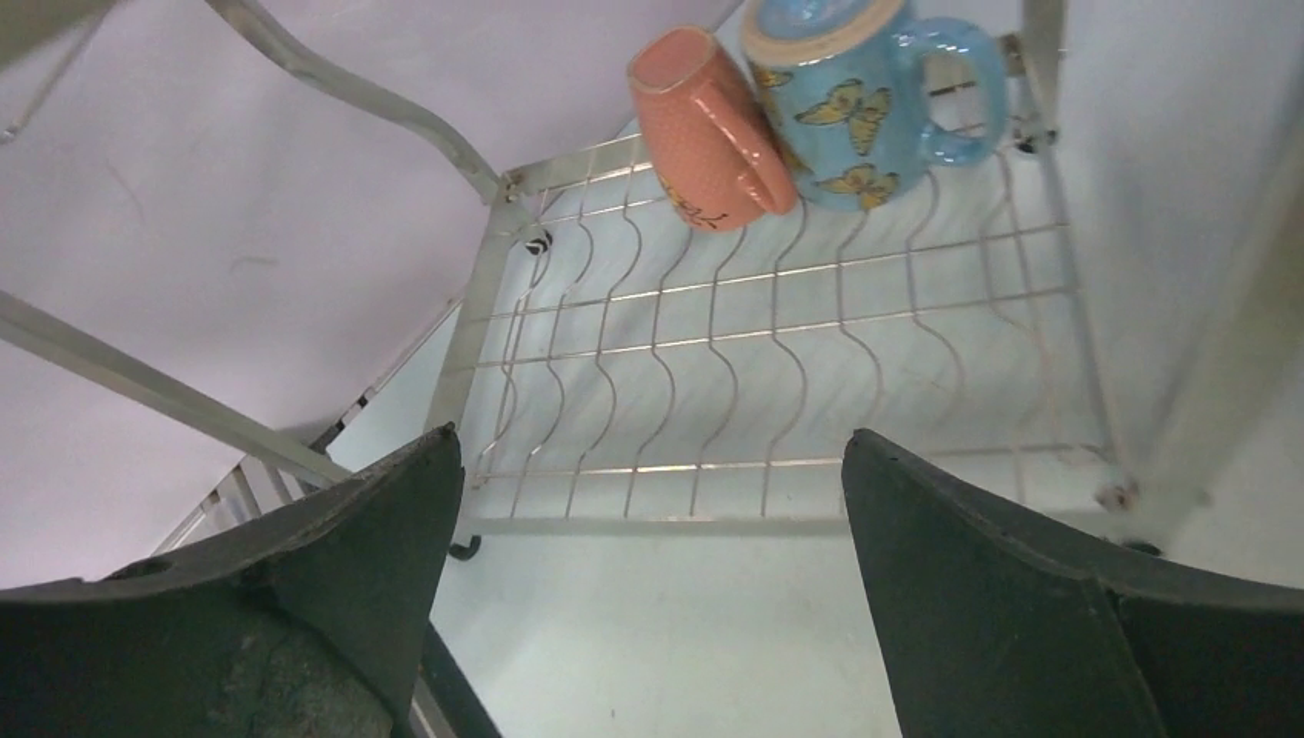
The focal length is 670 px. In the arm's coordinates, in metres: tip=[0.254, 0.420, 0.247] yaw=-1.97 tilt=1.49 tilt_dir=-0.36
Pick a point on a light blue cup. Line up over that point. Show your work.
Light blue cup: pixel (835, 53)
Spot straight below the gripper: (858, 643)
Error right in the picture: about 0.060 m (measured in the arm's xy plane; from this camera angle, the point appears left of the landing spot)
Error up in the picture: about 0.224 m
Picture right, in the arm's axes = (cos(yaw), sin(yaw)) = (cos(-1.97), sin(-1.97)) = (-0.389, -0.921)
Picture up, in the arm's axes = (-sin(yaw), cos(yaw)) = (0.921, -0.389)
Move = error right * picture right + error up * picture up = 0.060 * (-0.389, -0.921) + 0.224 * (0.921, -0.389) = (0.183, -0.142) m
Goal = tip + move = (0.254, 0.420) + (0.183, -0.142) = (0.437, 0.278) m
Distance to move = sqrt(0.183^2 + (-0.142)^2) = 0.232 m
Lined up before moving (within 0.02 m)? 0.232 >= 0.02, so no
